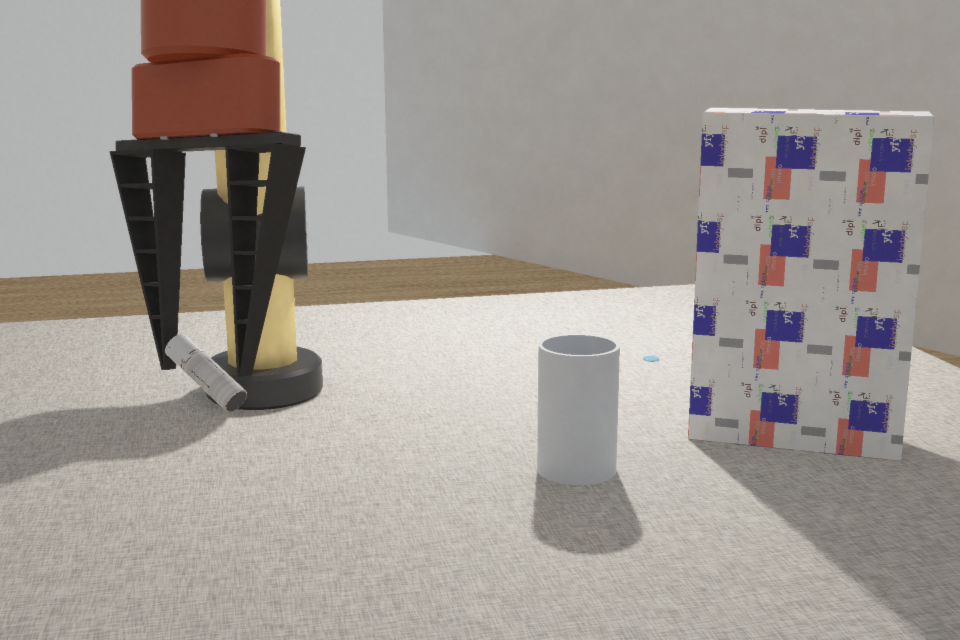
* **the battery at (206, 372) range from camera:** 0.577 metres
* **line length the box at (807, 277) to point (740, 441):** 0.160 metres
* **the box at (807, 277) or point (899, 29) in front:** The box at (807, 277)
